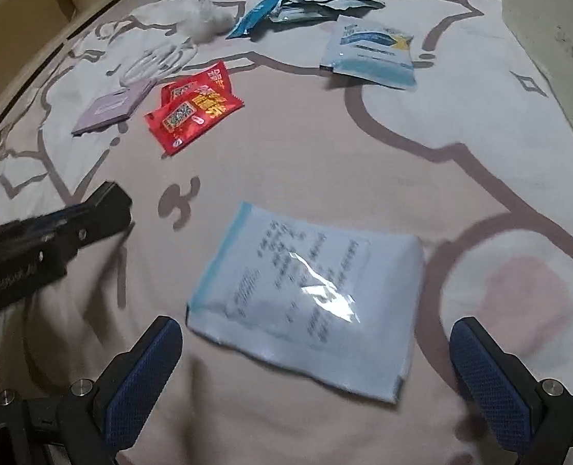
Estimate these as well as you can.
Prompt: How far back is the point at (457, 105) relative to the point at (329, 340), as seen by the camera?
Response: 50 millimetres

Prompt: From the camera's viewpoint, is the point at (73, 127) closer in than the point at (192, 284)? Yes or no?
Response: No

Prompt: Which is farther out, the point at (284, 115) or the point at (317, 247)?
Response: The point at (284, 115)

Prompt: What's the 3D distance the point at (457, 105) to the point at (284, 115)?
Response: 114 millimetres

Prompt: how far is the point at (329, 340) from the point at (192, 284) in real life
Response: 73 millimetres

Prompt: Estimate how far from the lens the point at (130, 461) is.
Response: 110 millimetres

